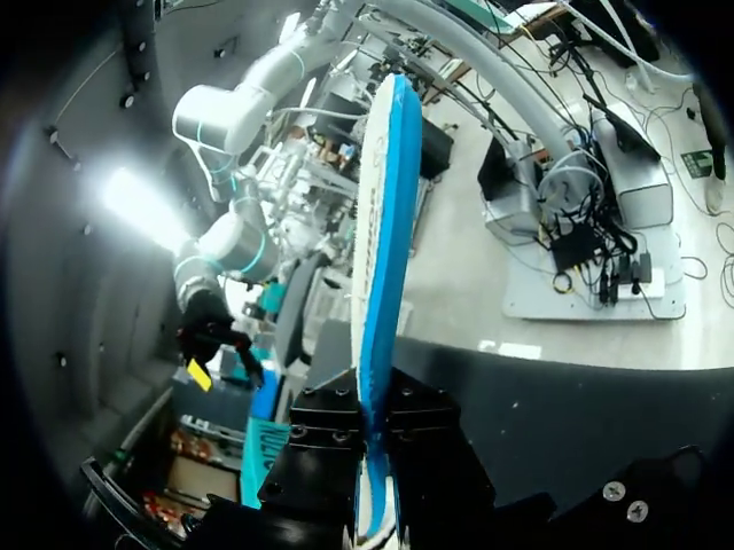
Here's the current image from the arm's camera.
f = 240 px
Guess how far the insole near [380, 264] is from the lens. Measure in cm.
6.0
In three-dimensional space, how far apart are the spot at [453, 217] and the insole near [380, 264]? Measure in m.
1.686
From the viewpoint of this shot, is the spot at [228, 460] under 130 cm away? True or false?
False
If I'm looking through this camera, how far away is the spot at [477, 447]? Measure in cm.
18.3
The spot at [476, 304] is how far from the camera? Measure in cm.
115.0
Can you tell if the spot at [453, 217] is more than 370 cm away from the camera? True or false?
False
